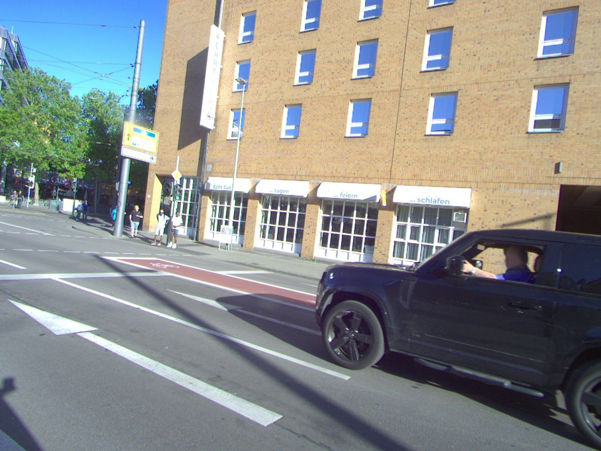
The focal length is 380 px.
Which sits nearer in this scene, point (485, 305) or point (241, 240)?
point (485, 305)

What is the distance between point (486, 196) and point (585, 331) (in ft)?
42.7

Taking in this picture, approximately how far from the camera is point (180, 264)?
13018mm

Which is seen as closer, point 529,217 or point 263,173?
point 529,217

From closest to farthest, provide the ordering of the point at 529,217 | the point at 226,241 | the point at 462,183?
the point at 529,217 → the point at 462,183 → the point at 226,241

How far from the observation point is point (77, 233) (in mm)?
20217

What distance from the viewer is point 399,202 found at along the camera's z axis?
1675 cm

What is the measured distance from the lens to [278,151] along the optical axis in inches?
817

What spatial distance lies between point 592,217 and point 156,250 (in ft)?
82.1

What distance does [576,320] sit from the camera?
11.6ft

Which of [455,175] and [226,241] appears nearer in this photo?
[455,175]

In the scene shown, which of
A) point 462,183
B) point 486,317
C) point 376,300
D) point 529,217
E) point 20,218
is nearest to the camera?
point 486,317

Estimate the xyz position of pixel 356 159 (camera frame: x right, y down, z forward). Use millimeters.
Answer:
(2691, -3060, 18371)

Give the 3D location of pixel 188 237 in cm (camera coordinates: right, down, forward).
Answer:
(-712, 74, 2409)

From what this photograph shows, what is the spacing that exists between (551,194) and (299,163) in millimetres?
11209

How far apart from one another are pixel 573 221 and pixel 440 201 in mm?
16823

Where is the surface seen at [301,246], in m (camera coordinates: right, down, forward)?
(0.03, 1.06, 19.91)

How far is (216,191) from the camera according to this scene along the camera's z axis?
22.5 m

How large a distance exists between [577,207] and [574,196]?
3301 millimetres

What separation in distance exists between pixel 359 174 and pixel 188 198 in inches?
465

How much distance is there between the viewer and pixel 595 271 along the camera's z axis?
361 cm

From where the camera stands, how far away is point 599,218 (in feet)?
75.1

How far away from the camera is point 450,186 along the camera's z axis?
632 inches
